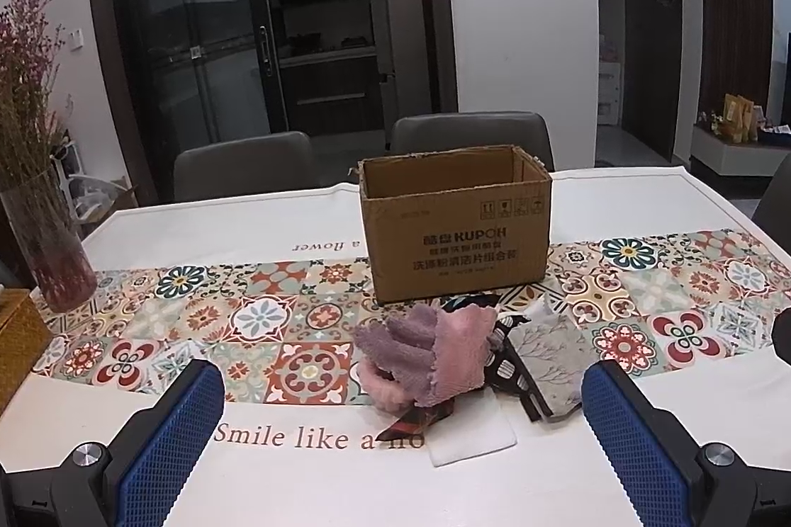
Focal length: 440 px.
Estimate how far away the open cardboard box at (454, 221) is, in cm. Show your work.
Real size ≈ 22.9 cm
Edge pixels: (365, 233), (550, 209)
Apparent size = sqrt((550 - 365)^2 + (233 - 209)^2) = 187 px
Distance from the camera = focal length * real size / apparent size = 440 * 22.9 / 187 = 53.9 cm
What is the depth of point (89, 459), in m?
0.063
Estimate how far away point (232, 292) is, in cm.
62.8
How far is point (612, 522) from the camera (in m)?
0.280
